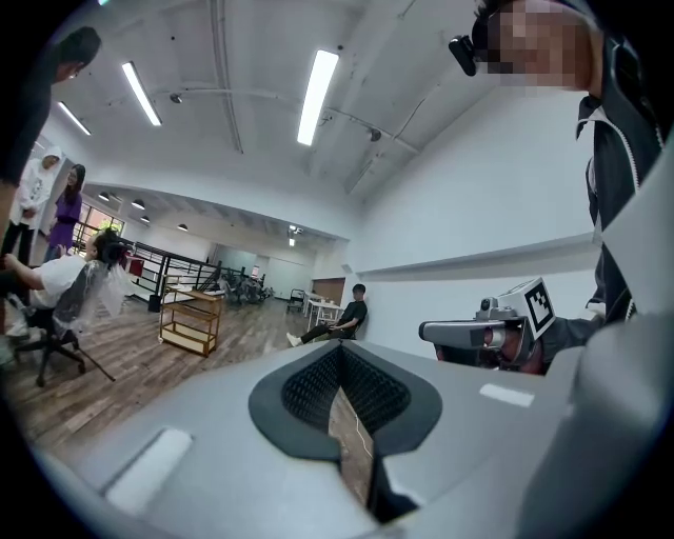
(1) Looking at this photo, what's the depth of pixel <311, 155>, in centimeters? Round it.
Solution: 267 centimeters, roughly.
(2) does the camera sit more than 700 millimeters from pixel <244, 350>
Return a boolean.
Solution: True
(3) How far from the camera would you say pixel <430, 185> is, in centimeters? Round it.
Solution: 152 centimeters from the camera.
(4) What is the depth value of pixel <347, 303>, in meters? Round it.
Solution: Close to 3.03 meters.
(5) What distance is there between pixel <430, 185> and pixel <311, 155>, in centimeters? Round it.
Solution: About 228 centimeters.
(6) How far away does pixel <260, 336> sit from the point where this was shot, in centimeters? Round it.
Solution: That's 249 centimeters.
